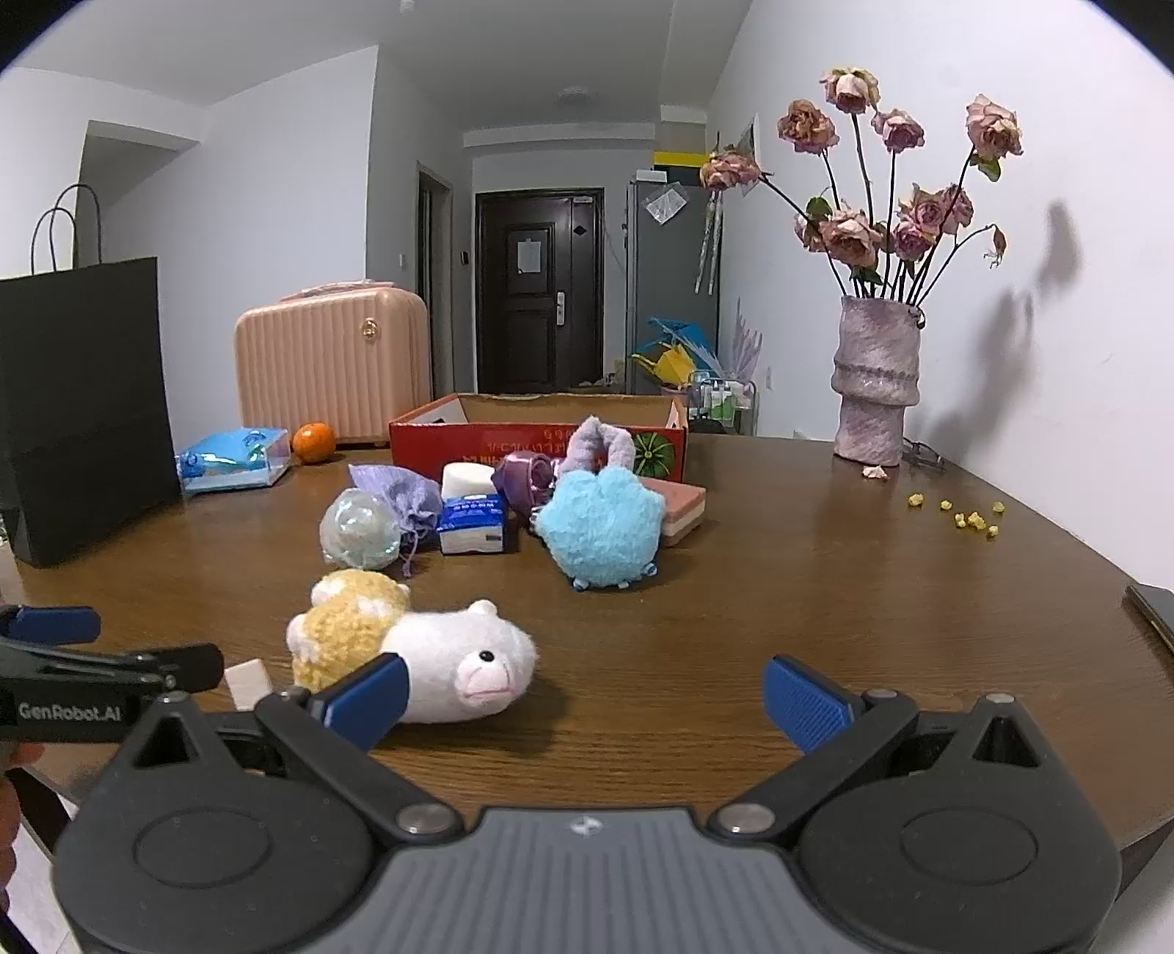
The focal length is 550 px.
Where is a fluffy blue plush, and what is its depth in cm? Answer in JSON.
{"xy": [602, 529], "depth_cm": 37.0}
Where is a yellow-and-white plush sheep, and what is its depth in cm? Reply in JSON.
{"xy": [419, 646], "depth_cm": 23.2}
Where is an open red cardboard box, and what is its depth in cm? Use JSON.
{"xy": [536, 430], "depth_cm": 56.1}
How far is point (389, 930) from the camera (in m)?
0.037
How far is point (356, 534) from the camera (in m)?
0.368
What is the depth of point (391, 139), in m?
2.531
